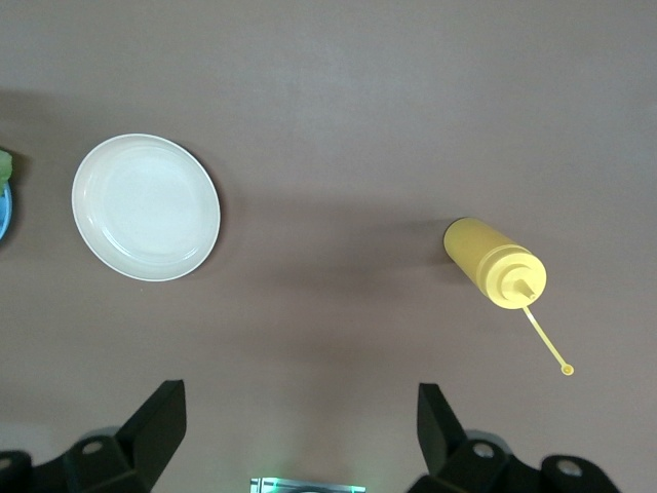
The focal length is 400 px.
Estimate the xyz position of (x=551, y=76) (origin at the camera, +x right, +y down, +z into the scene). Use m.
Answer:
(0.278, -0.216, 0.495)

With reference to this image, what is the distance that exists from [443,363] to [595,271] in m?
0.254

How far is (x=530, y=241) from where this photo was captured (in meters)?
0.553

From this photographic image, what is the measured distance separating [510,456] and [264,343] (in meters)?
0.528

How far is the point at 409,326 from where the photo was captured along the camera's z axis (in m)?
0.591

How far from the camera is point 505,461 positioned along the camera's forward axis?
0.101 m

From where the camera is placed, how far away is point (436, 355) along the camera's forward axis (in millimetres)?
604

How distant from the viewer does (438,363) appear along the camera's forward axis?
607 millimetres

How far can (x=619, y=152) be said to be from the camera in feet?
1.700

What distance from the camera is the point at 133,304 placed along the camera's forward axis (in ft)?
1.937

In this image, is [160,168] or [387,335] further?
[387,335]

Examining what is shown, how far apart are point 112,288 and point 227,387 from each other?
23.1 centimetres

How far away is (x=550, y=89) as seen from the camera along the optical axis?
0.499m

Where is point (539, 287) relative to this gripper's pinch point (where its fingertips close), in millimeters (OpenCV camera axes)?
(217, -21, 226)

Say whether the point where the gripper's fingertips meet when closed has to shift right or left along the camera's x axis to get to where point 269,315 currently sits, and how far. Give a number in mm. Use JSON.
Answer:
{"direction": "left", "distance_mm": 81}

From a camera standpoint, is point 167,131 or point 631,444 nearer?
point 167,131

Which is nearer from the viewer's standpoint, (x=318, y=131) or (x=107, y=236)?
(x=318, y=131)

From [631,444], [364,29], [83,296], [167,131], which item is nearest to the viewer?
[364,29]

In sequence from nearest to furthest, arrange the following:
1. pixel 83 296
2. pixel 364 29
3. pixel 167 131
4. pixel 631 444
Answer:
1. pixel 364 29
2. pixel 167 131
3. pixel 83 296
4. pixel 631 444

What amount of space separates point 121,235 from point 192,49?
0.268m

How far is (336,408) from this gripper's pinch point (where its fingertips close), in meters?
0.508

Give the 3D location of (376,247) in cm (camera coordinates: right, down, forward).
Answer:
(6.3, -0.2, 55.9)

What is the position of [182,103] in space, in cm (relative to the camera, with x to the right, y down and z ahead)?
(-19.3, -18.8, 51.2)

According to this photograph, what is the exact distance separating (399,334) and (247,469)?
354 millimetres

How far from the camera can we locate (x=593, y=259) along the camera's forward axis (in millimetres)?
558

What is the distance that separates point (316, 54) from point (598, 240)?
1.507 ft

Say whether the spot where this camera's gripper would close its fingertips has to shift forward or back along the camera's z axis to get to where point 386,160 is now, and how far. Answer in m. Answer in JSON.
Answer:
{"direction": "forward", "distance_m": 0.363}
